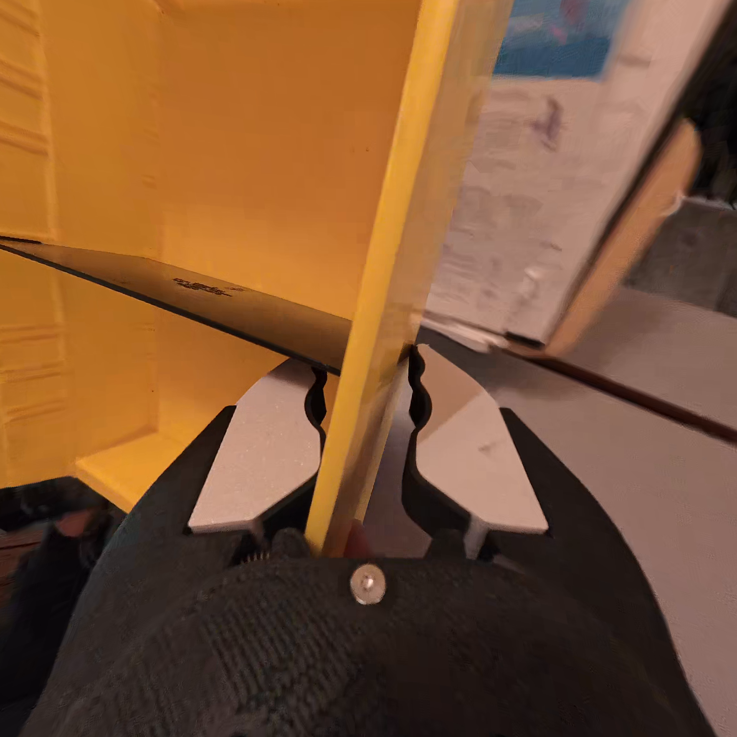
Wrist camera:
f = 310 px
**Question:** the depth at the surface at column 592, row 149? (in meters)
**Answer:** I'd estimate 0.240 m.

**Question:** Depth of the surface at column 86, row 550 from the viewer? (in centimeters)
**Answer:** Roughly 40.7 cm from the viewpoint.

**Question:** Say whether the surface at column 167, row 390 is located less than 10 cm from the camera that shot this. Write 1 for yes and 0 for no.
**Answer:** 0

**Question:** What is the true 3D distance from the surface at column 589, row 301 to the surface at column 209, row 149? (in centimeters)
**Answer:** About 33.5 cm apart.

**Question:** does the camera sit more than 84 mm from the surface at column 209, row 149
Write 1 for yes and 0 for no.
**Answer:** 1

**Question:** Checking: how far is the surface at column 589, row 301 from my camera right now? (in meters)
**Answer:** I'd estimate 0.304 m.

